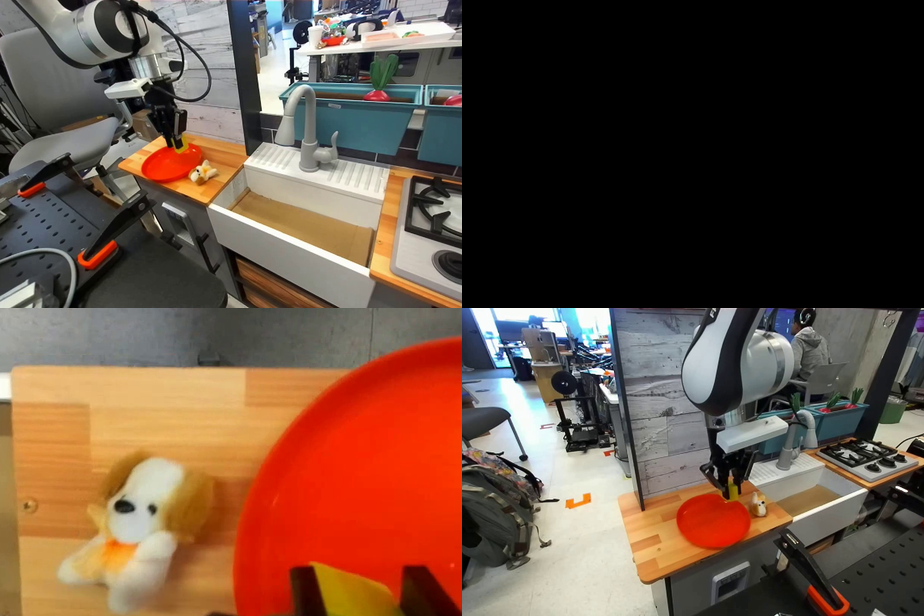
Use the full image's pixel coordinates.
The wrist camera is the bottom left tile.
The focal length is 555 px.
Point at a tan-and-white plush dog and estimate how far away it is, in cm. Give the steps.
Location: (136, 528)
Edges: (108, 591), (181, 463)
Span in the image = √((181 - 108)² + (591 - 463)²) = 147 px
Real span ≈ 6.1 cm
Distance from the camera = focal length × real span / span in the image = 555 × 6.1 / 147 = 23.0 cm
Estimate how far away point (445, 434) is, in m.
0.23
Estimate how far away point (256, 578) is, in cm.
24.0
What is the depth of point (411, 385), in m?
0.23
